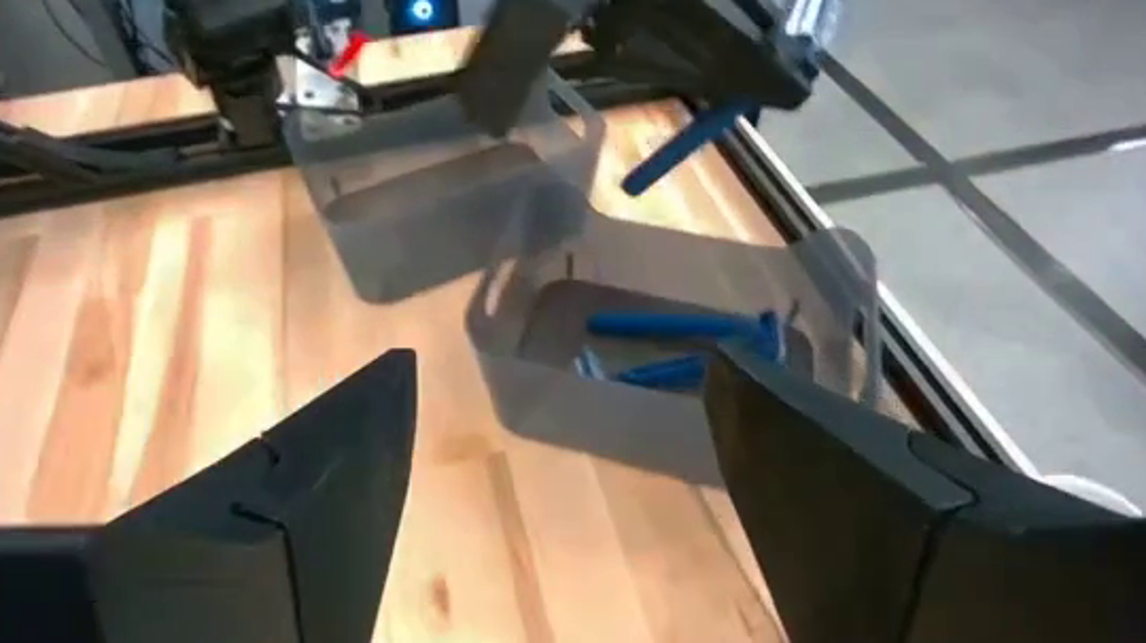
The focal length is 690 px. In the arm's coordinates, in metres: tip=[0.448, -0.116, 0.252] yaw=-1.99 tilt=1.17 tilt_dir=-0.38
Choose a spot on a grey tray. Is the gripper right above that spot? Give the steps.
Grey tray: pixel (652, 368)
Where the gripper would land: below the picture
Offset right in the picture ~ 0.054 m
Offset up in the picture ~ 0.193 m
Picture right, in the arm's axes = (cos(yaw), sin(yaw)) = (cos(-1.99), sin(-1.99)) = (-0.407, -0.913)
Picture up, in the arm's axes = (-sin(yaw), cos(yaw)) = (0.913, -0.407)
Move = offset right * picture right + offset up * picture up = 0.054 * (-0.407, -0.913) + 0.193 * (0.913, -0.407) = (0.154, -0.128) m
Goal = tip + move = (0.448, -0.116) + (0.154, -0.128) = (0.602, -0.244) m
Distance to move = sqrt(0.154**2 + (-0.128)**2) = 0.200 m
Lined up (within 0.02 m)? 0.200 >= 0.02, so no
